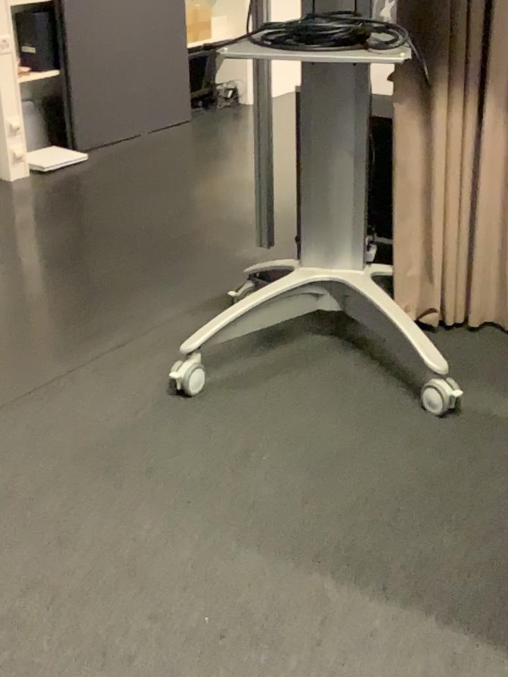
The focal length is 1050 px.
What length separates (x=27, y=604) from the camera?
7.64ft

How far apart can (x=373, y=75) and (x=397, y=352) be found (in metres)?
0.88

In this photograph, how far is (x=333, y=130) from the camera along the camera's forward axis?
3264 millimetres

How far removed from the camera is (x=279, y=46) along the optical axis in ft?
9.53

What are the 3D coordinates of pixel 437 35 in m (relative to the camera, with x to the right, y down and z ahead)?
(0.57, -0.95, 3.24)

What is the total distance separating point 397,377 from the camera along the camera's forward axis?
3.31 meters

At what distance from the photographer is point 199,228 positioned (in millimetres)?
4630

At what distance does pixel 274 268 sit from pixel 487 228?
0.88 meters

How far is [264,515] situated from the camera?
2.61 meters

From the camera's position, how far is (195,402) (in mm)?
3153

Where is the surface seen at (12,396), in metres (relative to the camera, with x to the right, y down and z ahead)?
(-0.73, 0.18, 3.23)

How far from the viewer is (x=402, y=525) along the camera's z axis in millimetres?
2557

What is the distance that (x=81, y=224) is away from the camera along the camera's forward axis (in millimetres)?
4779

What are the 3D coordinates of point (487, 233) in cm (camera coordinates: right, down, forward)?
(77, -35, 346)
